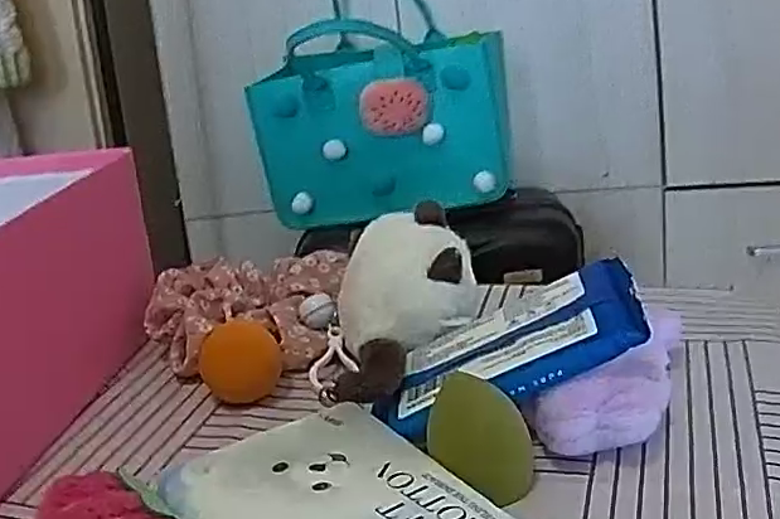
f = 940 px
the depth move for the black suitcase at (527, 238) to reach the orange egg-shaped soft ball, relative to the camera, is closer
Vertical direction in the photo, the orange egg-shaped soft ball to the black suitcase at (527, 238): up.
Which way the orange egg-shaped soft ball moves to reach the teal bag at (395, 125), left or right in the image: right.
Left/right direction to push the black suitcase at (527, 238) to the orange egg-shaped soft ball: left.
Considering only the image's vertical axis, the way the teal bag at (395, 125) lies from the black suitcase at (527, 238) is up.
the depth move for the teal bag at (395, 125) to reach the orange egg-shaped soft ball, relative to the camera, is closer
